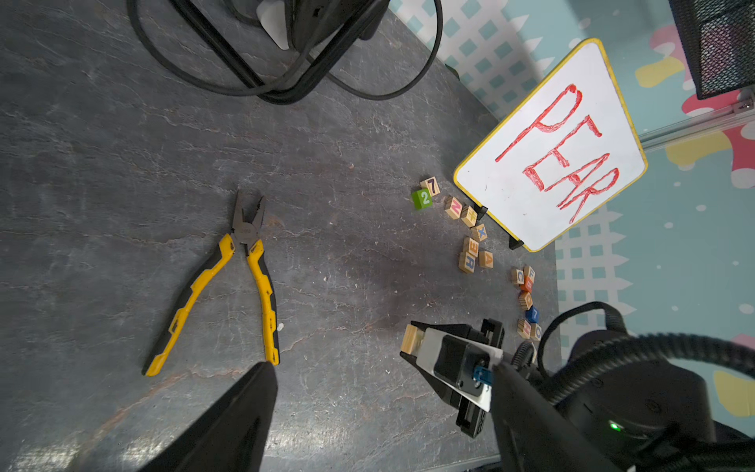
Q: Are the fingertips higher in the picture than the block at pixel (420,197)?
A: No.
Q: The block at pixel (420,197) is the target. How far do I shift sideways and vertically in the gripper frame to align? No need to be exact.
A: Right 3 inches, down 3 inches.
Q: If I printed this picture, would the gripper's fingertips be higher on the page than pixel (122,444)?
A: Yes.
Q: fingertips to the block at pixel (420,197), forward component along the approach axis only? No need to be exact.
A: 14 inches.
